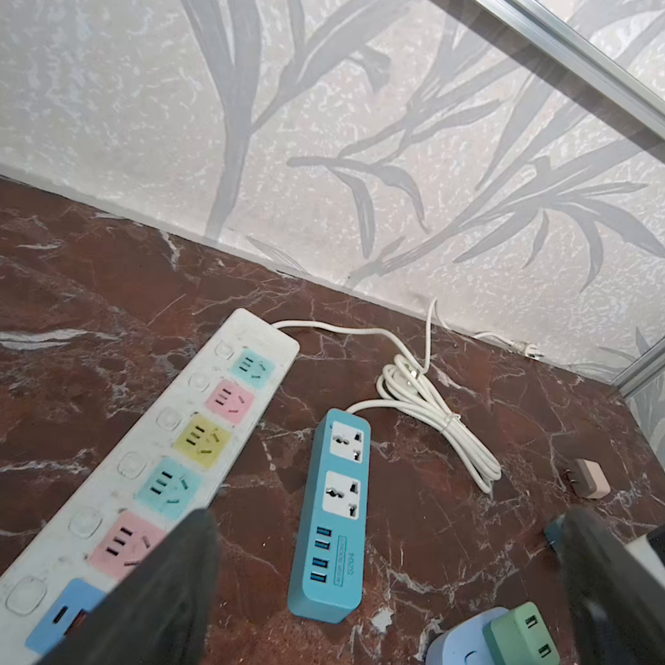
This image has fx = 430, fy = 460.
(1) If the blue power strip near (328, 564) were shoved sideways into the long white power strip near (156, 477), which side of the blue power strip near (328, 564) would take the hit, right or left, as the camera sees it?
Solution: left
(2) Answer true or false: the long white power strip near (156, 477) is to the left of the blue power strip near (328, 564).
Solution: true
